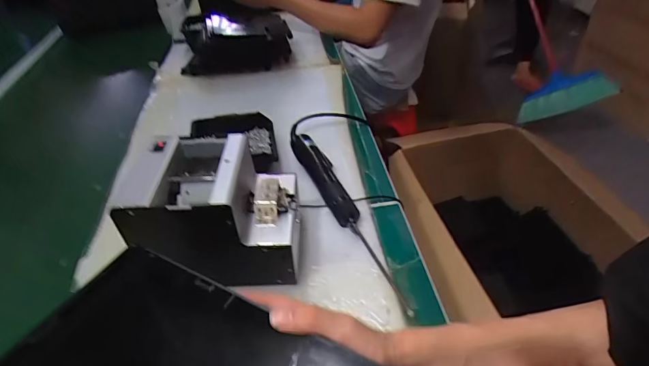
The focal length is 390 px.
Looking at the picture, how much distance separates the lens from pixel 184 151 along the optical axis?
0.493 m

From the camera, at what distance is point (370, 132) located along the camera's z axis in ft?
2.410

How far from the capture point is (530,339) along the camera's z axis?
12.76 inches

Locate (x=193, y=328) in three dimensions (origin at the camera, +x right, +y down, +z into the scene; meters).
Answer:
(-0.131, 0.146, 0.395)

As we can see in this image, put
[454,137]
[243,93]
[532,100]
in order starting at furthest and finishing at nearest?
1. [532,100]
2. [454,137]
3. [243,93]

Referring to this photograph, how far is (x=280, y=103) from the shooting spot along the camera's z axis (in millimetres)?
1033

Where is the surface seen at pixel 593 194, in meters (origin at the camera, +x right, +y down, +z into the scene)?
(1.255, 0.052, 1.840)

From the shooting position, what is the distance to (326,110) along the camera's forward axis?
102.7 cm

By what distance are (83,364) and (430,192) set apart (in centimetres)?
114.6

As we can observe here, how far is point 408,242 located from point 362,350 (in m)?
0.266

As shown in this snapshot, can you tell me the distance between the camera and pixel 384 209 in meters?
0.587

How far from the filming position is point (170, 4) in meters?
1.062

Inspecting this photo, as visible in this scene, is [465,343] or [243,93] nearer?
[465,343]

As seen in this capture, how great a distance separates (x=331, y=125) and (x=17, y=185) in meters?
1.019

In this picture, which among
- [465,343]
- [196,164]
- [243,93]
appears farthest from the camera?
[243,93]

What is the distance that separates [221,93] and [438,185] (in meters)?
0.758

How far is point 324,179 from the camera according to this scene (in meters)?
0.577

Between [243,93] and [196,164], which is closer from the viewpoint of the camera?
[196,164]

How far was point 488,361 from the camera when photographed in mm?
317

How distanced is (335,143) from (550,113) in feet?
4.431

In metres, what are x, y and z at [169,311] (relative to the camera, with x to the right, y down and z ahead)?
(-0.150, 0.123, 0.381)

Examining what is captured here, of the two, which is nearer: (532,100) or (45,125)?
(45,125)

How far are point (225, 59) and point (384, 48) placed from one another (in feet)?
1.663
